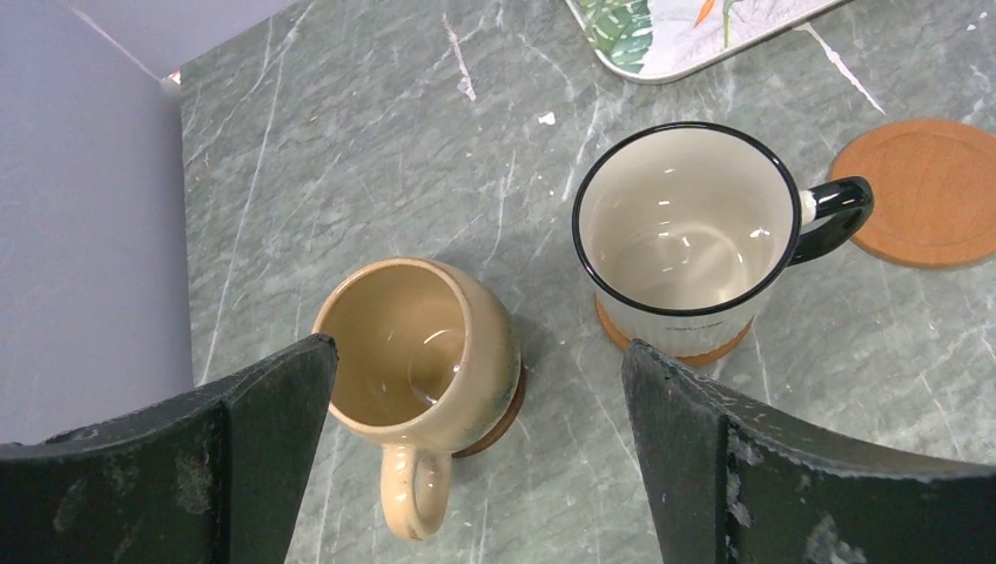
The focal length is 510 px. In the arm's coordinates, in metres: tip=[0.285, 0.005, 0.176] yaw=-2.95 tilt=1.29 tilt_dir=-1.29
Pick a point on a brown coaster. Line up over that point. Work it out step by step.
Brown coaster: at (924, 159)
Going straight down, the gripper lands at: (570, 419)
Error right in the picture ~ 0.206 m
Error up in the picture ~ 0.134 m
Picture right, in the arm's axes = (cos(yaw), sin(yaw)) = (cos(-2.95), sin(-2.95)) = (-0.982, -0.190)
Picture up, in the arm's axes = (-sin(yaw), cos(yaw)) = (0.190, -0.982)
Move = error right * picture right + error up * picture up = 0.206 * (-0.982, -0.190) + 0.134 * (0.190, -0.982) = (-0.177, -0.171) m
Target = tip + move = (0.285, 0.005) + (-0.177, -0.171) = (0.108, -0.166) m
Distance to move = sqrt((-0.177)**2 + (-0.171)**2) = 0.246 m
Lined up to begin with (within 0.02 m)? 0.246 >= 0.02, so no
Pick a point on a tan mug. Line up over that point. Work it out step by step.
Tan mug: at (412, 320)
Going straight down, the gripper lands at: (570, 419)
Error right in the picture ~ -0.083 m
Error up in the picture ~ 0.053 m
Picture right, in the arm's axes = (cos(yaw), sin(yaw)) = (cos(-2.95), sin(-2.95)) = (-0.982, -0.190)
Picture up, in the arm's axes = (-sin(yaw), cos(yaw)) = (0.190, -0.982)
Move = error right * picture right + error up * picture up = -0.083 * (-0.982, -0.190) + 0.053 * (0.190, -0.982) = (0.092, -0.036) m
Target = tip + move = (0.285, 0.005) + (0.092, -0.036) = (0.377, -0.031) m
Distance to move = sqrt(0.092**2 + (-0.036)**2) = 0.099 m
Lined up to begin with (within 0.02 m)? 0.099 >= 0.02, so no
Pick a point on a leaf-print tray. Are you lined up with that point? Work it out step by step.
Leaf-print tray: at (654, 38)
Going straight down, the gripper lands at: (570, 419)
Error right in the picture ~ 0.074 m
Error up in the picture ~ 0.262 m
Picture right, in the arm's axes = (cos(yaw), sin(yaw)) = (cos(-2.95), sin(-2.95)) = (-0.982, -0.190)
Picture up, in the arm's axes = (-sin(yaw), cos(yaw)) = (0.190, -0.982)
Move = error right * picture right + error up * picture up = 0.074 * (-0.982, -0.190) + 0.262 * (0.190, -0.982) = (-0.023, -0.271) m
Target = tip + move = (0.285, 0.005) + (-0.023, -0.271) = (0.262, -0.266) m
Distance to move = sqrt((-0.023)**2 + (-0.271)**2) = 0.272 m
Lined up (within 0.02 m)? 0.272 >= 0.02, so no
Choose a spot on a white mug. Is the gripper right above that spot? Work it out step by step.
White mug: at (693, 210)
Going straight down, the gripper lands at: (570, 419)
Error right in the picture ~ 0.077 m
Error up in the picture ~ 0.099 m
Picture right, in the arm's axes = (cos(yaw), sin(yaw)) = (cos(-2.95), sin(-2.95)) = (-0.982, -0.190)
Picture up, in the arm's axes = (-sin(yaw), cos(yaw)) = (0.190, -0.982)
Move = error right * picture right + error up * picture up = 0.077 * (-0.982, -0.190) + 0.099 * (0.190, -0.982) = (-0.057, -0.112) m
Target = tip + move = (0.285, 0.005) + (-0.057, -0.112) = (0.228, -0.107) m
Distance to move = sqrt((-0.057)**2 + (-0.112)**2) = 0.126 m
Lined up (within 0.02 m)? 0.126 >= 0.02, so no
